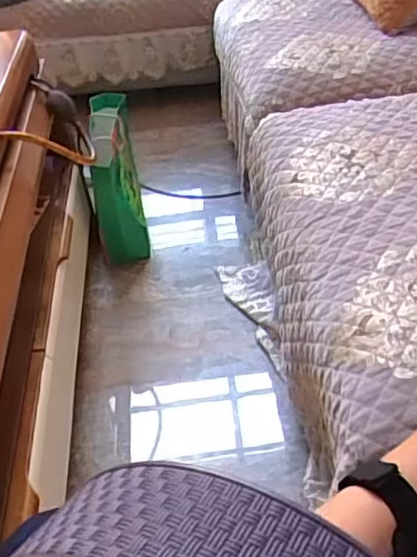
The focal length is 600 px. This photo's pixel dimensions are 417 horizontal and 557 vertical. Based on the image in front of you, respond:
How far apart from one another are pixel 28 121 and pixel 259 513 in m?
1.199

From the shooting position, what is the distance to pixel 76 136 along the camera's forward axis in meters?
1.296

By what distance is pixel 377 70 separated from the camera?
1.326 m

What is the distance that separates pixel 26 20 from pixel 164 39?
479mm

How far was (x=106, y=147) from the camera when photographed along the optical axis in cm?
139.0

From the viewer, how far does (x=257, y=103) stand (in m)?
1.324

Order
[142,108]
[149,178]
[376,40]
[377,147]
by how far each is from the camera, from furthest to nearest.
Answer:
[142,108] > [149,178] > [376,40] > [377,147]

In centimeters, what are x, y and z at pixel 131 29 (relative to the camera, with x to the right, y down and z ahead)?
(-26.7, -85.9, 205.8)

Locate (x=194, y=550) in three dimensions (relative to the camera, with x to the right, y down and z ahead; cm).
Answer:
(-0.4, 8.3, 19.0)

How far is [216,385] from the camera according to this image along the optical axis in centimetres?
136.2

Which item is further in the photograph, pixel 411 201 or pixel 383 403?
pixel 411 201

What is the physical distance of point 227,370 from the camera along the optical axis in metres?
1.264

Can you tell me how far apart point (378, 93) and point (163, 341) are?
0.723 meters

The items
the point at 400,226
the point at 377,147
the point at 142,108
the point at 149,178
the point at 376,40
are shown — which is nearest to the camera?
the point at 400,226

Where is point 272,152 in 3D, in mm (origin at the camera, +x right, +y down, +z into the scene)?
(122, -238, 1131)

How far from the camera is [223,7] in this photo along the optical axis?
72.49 inches

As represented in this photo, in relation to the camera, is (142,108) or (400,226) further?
(142,108)

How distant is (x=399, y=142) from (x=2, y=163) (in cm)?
67.3

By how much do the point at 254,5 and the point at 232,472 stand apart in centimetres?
132.0

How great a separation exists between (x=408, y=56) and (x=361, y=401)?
38.00 inches

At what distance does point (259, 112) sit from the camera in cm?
131.0

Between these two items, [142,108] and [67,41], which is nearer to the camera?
[67,41]

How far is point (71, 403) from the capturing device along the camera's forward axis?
1.170m
